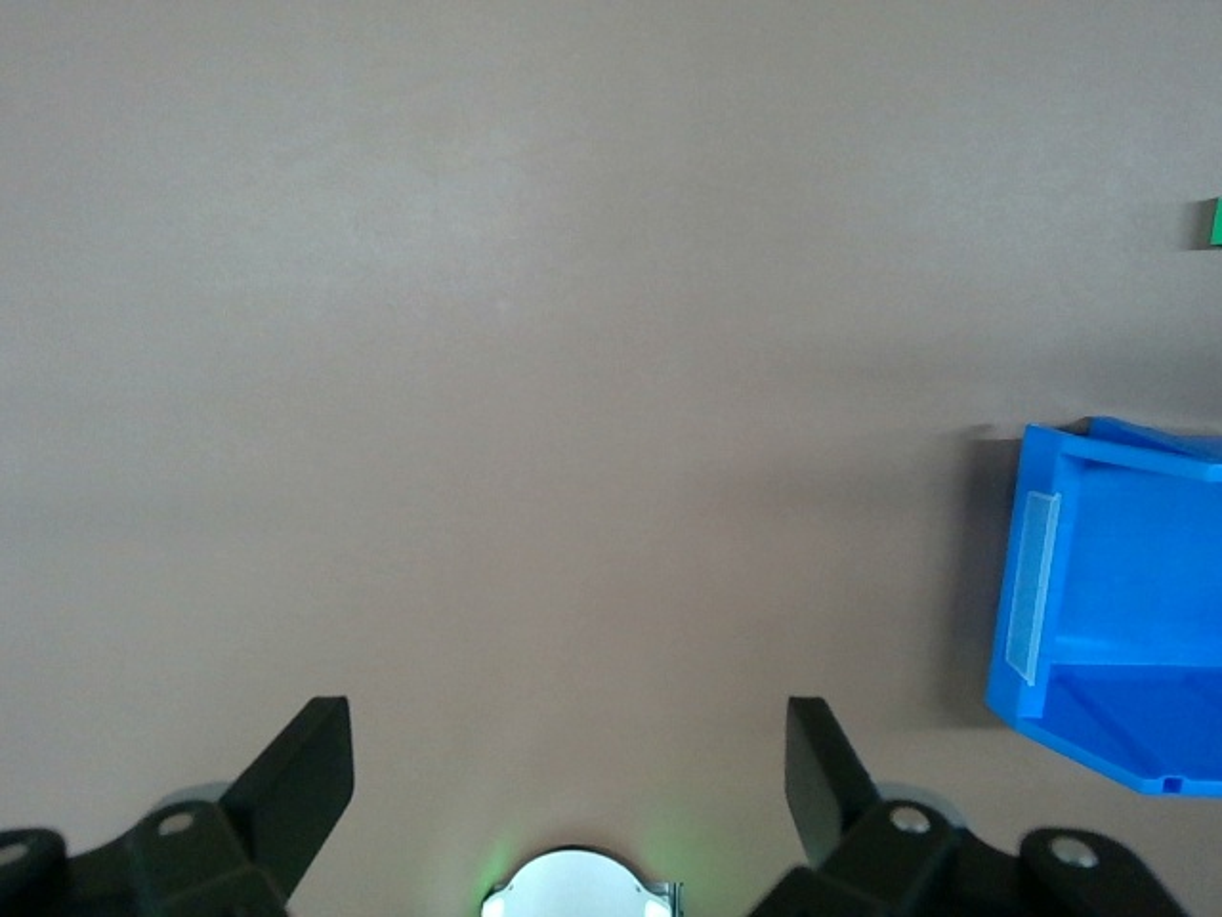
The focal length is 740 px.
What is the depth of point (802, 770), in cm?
13.8
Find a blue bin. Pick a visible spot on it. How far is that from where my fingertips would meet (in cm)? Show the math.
Where the fingertips would meet: pixel (569, 746), depth ≈ 16.4 cm
Blue bin: pixel (1104, 673), depth ≈ 63.3 cm
Ahead = object depth - fingertip depth = 63.3 - 16.4 = 46.9 cm
Right of the fingertips ≈ 43.2 cm
Down from the fingertips ≈ 11.6 cm
Straight-line distance = √(ahead² + right² + down²) = √(46.9² + 43.2² + 11.6²) = 64.8 cm
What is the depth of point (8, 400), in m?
0.644
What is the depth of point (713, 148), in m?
0.561
